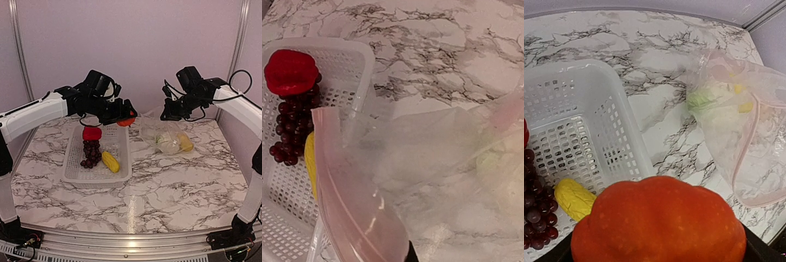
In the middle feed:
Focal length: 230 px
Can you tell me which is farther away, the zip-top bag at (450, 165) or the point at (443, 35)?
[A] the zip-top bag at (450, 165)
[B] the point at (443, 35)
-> B
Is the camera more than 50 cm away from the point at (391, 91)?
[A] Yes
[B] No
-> B
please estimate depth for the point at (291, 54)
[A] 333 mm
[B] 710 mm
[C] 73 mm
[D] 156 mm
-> A
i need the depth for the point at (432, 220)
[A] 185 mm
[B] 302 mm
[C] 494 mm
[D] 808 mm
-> B
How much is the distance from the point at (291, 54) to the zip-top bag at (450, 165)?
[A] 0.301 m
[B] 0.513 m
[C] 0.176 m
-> A
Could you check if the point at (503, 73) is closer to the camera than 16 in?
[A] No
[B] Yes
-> B
